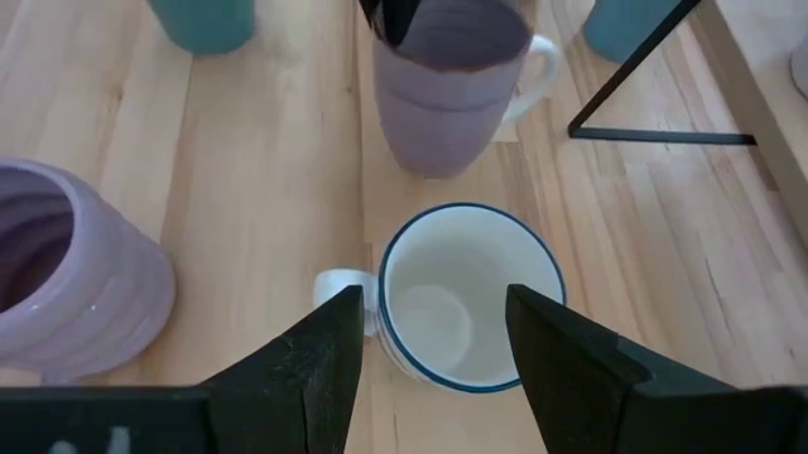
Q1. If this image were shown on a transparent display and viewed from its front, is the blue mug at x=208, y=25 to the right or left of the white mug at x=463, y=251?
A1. left

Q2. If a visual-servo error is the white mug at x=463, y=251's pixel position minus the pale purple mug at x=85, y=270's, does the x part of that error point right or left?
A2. right

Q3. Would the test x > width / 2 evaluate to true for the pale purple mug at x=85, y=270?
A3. no

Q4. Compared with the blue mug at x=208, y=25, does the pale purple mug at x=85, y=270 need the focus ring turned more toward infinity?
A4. no

